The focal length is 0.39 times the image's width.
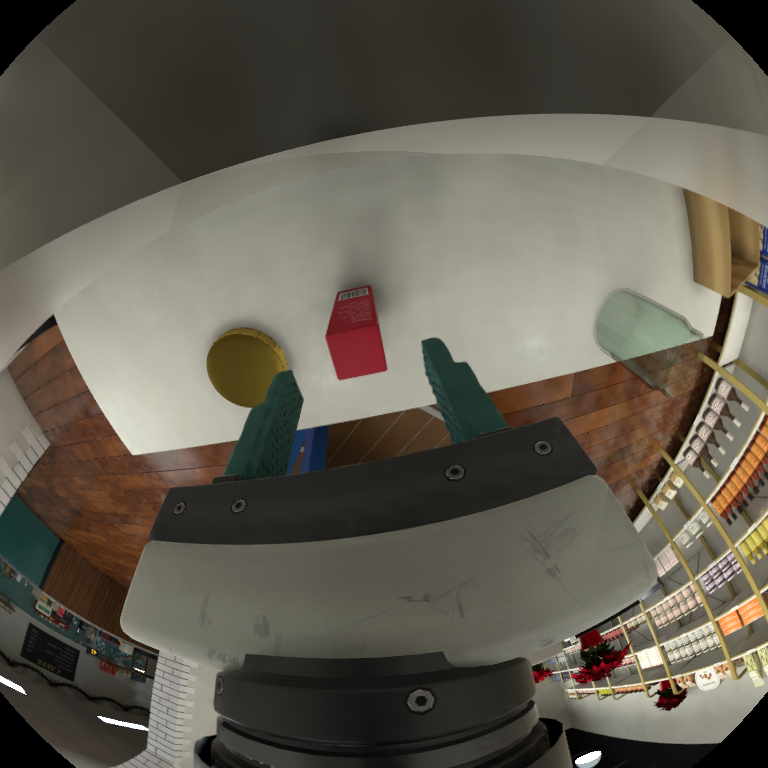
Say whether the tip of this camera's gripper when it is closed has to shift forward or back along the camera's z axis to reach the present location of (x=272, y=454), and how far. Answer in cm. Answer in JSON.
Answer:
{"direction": "back", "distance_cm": 4.8}

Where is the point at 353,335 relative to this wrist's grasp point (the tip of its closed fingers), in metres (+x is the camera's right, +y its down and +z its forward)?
(-0.004, -0.020, 0.006)

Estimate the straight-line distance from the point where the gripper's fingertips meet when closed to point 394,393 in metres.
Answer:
0.152

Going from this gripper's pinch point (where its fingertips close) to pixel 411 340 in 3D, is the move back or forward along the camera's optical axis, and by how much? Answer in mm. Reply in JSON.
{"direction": "forward", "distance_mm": 119}

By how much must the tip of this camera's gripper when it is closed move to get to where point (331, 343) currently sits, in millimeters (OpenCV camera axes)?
(-16, -15, 8)

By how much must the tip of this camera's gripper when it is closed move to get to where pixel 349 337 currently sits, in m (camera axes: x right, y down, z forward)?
(-0.006, -0.019, 0.007)

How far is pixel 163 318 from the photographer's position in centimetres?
23.3

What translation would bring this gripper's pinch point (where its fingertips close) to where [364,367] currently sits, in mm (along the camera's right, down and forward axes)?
(2, -3, 17)

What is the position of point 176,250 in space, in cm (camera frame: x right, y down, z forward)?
(-18.7, -12.0, 20.2)

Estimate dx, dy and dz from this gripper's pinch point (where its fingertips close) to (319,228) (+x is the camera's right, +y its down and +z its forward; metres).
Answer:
(-0.039, -0.118, 0.060)

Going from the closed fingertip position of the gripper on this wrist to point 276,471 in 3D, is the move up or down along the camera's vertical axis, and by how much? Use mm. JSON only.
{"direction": "down", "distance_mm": 40}

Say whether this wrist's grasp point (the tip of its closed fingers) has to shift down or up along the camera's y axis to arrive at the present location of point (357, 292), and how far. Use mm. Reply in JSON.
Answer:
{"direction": "up", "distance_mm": 65}

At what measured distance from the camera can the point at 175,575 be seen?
0.044 meters

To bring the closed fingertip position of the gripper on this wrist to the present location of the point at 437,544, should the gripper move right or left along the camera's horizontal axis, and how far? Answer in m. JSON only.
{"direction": "right", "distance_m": 0.022}

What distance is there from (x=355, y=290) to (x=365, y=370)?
0.093 meters

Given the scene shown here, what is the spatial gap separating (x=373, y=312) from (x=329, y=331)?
0.101ft

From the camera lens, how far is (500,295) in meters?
0.253

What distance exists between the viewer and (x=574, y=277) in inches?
9.65

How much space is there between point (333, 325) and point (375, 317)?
0.025 metres

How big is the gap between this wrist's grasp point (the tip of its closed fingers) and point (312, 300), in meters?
0.123
